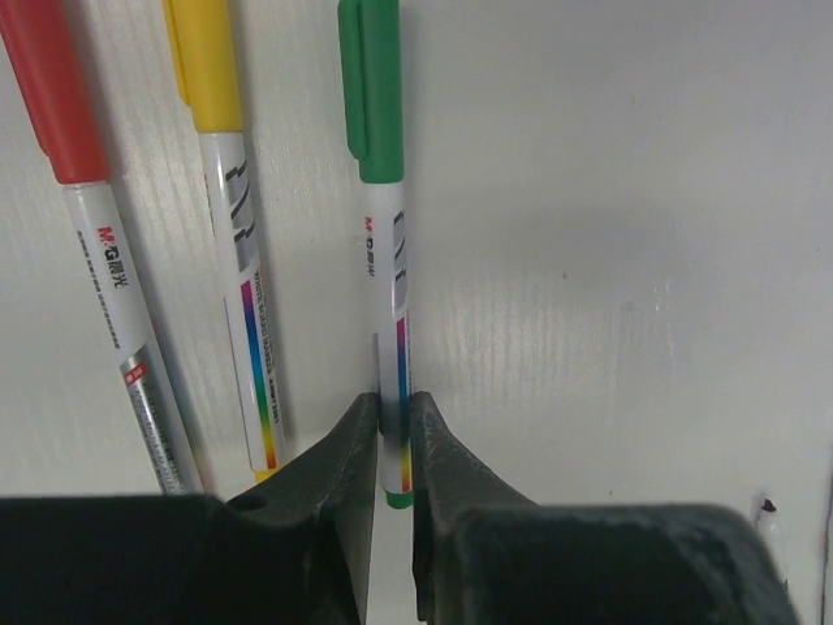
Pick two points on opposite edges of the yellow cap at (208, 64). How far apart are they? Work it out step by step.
Actual span ≈ 1.3 cm
Endpoints: (176, 69), (234, 60)
Span in pixels = √((234 − 176)² + (69 − 60)²) = 59 px
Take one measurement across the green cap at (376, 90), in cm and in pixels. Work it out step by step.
Actual span ≈ 1.3 cm
Endpoints: (344, 92), (400, 90)
Span in pixels = √((400 − 344)² + (92 − 90)²) = 56 px
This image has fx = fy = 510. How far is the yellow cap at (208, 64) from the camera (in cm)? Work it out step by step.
Distance = focal length × actual span / span in pixels = 510 × 1.3 / 59 = 11.2 cm
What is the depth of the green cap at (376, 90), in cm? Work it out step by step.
Distance = focal length × actual span / span in pixels = 510 × 1.3 / 56 = 11.8 cm
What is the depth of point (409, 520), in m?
0.17
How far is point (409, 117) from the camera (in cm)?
12.7
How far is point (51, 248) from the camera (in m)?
0.13
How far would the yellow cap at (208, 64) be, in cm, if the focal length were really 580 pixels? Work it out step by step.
Distance = focal length × actual span / span in pixels = 580 × 1.3 / 59 = 12.8 cm
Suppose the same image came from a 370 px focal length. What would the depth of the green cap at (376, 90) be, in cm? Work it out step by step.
Distance = focal length × actual span / span in pixels = 370 × 1.3 / 56 = 8.6 cm
